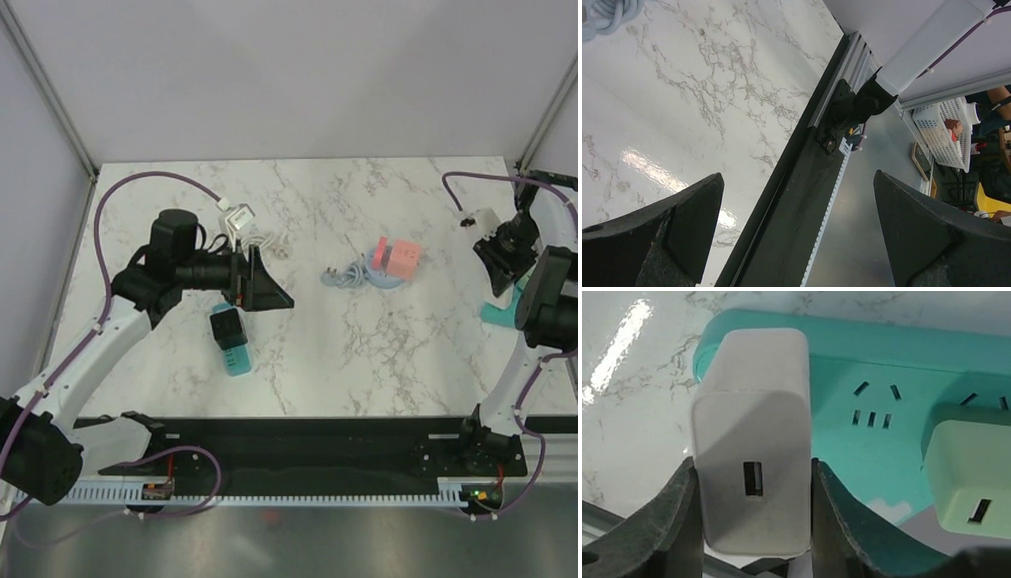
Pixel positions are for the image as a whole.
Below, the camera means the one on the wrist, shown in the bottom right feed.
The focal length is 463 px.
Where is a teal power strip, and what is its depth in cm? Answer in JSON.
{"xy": [884, 390], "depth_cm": 18.1}
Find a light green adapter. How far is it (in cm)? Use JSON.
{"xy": [998, 483], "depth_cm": 14.8}
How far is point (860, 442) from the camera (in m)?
0.197
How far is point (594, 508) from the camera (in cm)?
36.9
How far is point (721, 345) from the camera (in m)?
0.146
